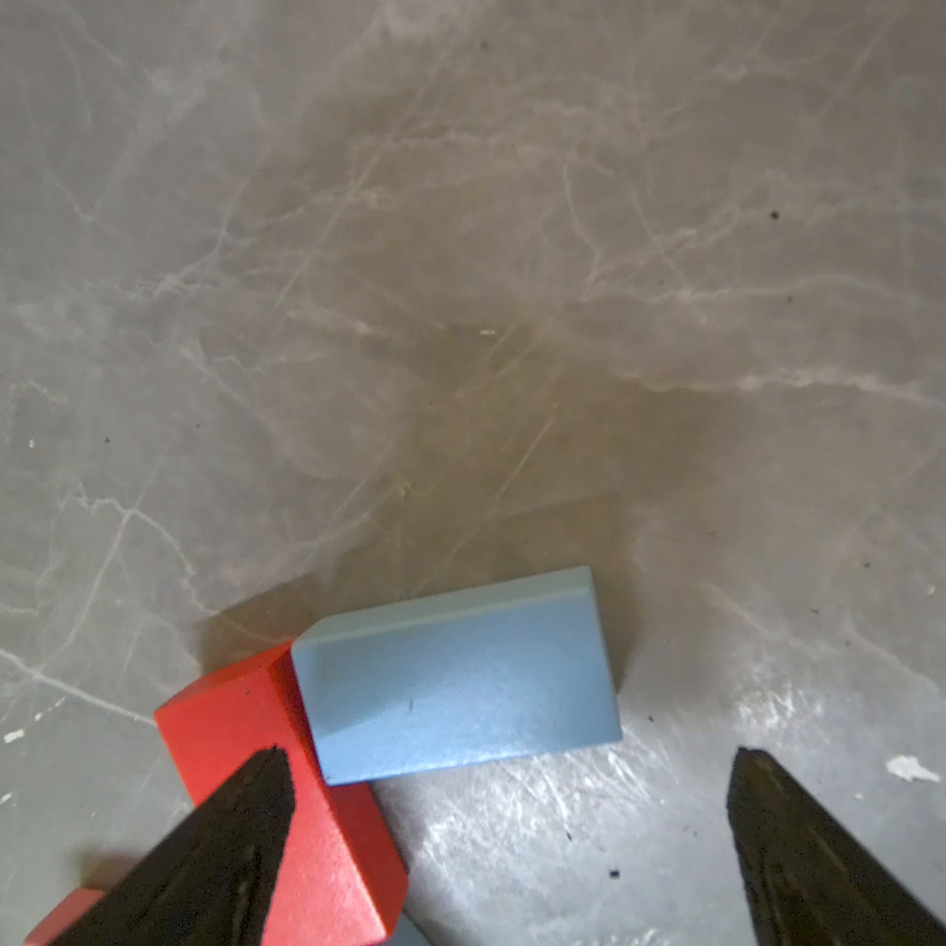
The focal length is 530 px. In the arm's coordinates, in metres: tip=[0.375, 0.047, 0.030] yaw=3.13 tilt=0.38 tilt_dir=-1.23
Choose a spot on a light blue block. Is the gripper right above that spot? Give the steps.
Light blue block: pixel (455, 680)
Spot straight below the gripper: (507, 752)
Error right in the image ≈ -0.010 m
Error up in the image ≈ 0.013 m
Image right, in the arm's axes = (cos(yaw), sin(yaw)) = (cos(3.13), sin(3.13)) = (-1.000, 0.012)
Image up, in the arm's axes = (-sin(yaw), cos(yaw)) = (-0.012, -1.000)
Move = error right × image right + error up × image up = -0.010 × (-1.000, 0.012) + 0.013 × (-0.012, -1.000) = (0.010, -0.013) m
Goal = tip + move = (0.375, 0.047) + (0.010, -0.013) = (0.385, 0.034) m
Distance to move = √(0.010² + (-0.013)²) = 0.016 m
Lined up (within 0.02 m)? 0.016 < 0.02, so yes
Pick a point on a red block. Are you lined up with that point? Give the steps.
Red block: pixel (316, 860)
Spot straight below the gripper: (507, 752)
Error right in the image ≈ -0.040 m
Error up in the image ≈ -0.025 m
Image right, in the arm's axes = (cos(yaw), sin(yaw)) = (cos(3.13), sin(3.13)) = (-1.000, 0.012)
Image up, in the arm's axes = (-sin(yaw), cos(yaw)) = (-0.012, -1.000)
Move = error right × image right + error up × image up = -0.040 × (-1.000, 0.012) + (-0.025) × (-0.012, -1.000) = (0.040, 0.025) m
Goal = tip + move = (0.375, 0.047) + (0.040, 0.025) = (0.415, 0.072) m
Distance to move = √(0.040² + 0.025²) = 0.047 m
Lined up (within 0.02 m)? 0.047 ≥ 0.02, so no
